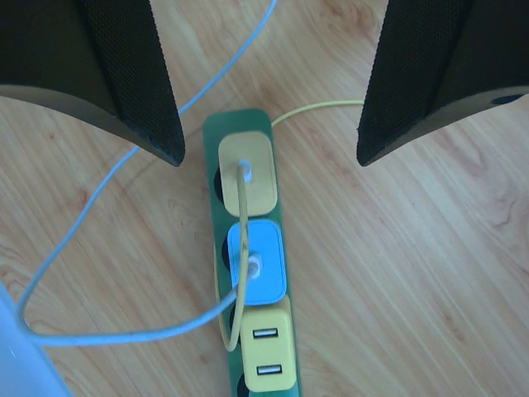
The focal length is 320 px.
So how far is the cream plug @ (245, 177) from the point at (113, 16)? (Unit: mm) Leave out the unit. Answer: 90
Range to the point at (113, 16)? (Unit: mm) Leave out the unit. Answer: 83
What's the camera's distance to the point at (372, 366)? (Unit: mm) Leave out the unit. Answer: 227
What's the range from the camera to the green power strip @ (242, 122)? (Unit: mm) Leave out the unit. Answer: 199
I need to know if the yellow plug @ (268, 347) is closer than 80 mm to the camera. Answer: No
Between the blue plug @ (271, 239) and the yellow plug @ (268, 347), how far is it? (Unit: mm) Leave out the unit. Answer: 52
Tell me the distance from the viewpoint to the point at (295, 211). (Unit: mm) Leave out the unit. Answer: 235
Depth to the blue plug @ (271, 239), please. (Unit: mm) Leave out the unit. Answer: 160
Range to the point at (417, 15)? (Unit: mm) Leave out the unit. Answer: 90
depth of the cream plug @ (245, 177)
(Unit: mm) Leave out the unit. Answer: 159
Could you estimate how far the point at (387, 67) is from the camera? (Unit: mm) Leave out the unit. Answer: 111
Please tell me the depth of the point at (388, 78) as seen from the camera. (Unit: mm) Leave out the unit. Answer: 110
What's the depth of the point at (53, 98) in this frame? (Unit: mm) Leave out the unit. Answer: 72
